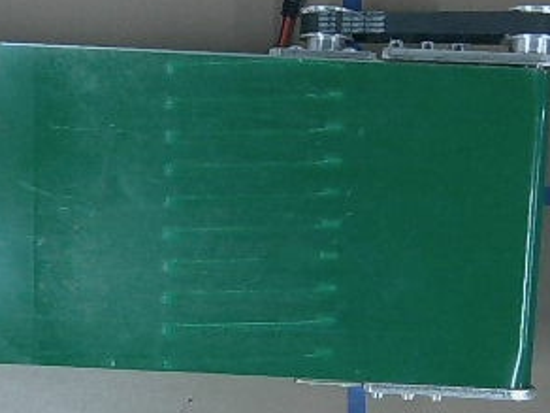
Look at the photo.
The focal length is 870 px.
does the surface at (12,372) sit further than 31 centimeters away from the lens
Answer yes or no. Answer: Yes.
